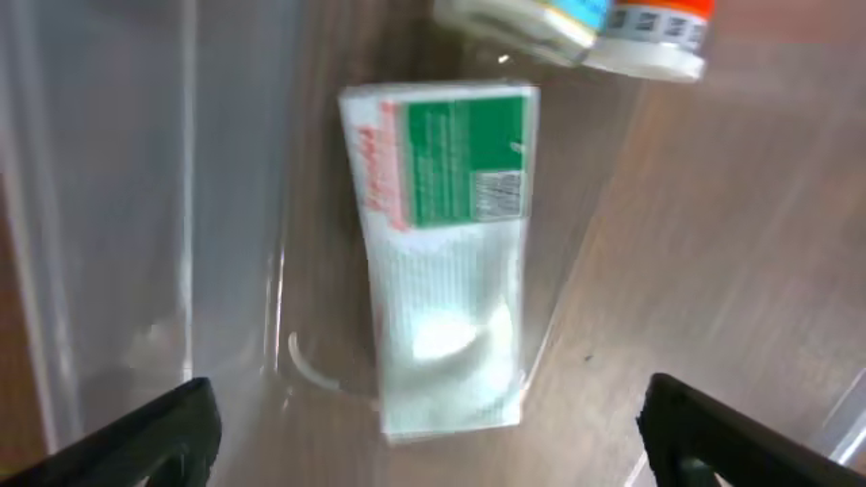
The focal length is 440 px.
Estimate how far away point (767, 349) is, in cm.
19.3
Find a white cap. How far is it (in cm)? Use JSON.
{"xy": [632, 58], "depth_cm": 11.2}
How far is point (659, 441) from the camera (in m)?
0.089
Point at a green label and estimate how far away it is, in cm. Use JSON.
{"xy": [464, 134], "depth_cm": 11.6}
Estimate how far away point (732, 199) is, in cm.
16.5
